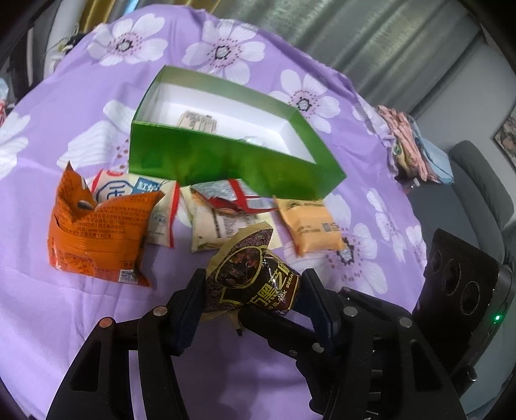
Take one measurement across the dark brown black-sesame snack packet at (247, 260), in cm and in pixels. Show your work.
True size ≈ 4.3 cm
Endpoints: (245, 228), (251, 304)
Apparent size = √((251 - 245)² + (304 - 228)²) = 76 px
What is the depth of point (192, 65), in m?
0.409
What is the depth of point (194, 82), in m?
0.261
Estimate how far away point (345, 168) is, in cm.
47.8
